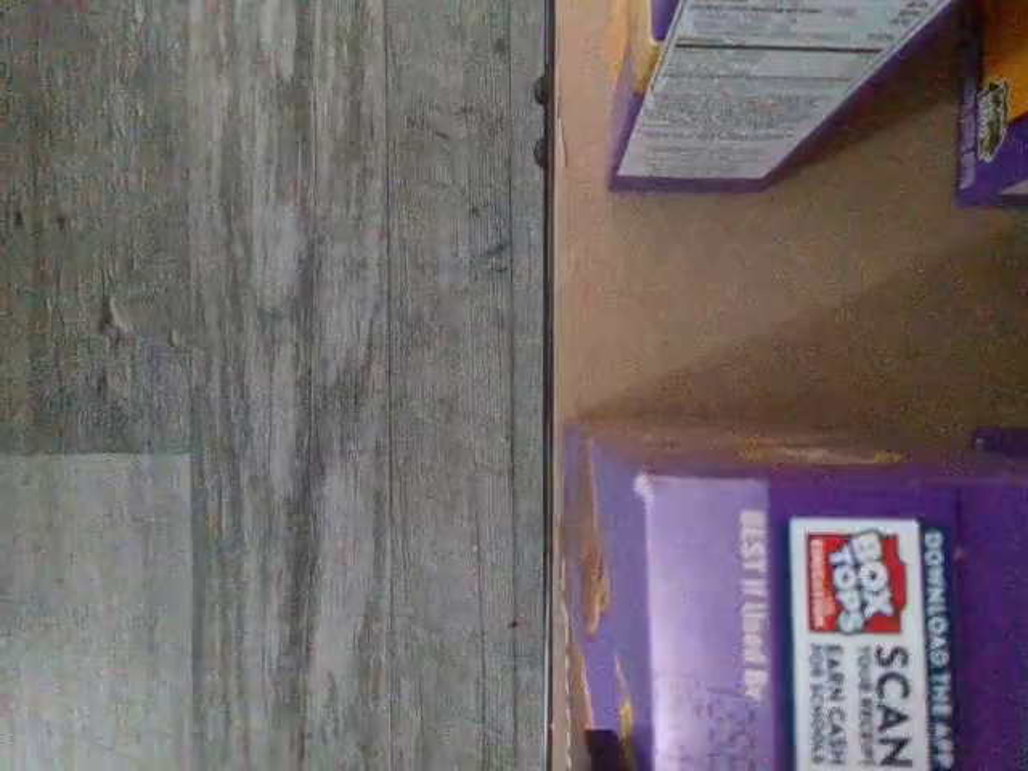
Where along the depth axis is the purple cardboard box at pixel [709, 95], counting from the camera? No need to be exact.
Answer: 200 mm
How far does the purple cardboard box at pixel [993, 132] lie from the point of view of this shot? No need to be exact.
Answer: 270 mm
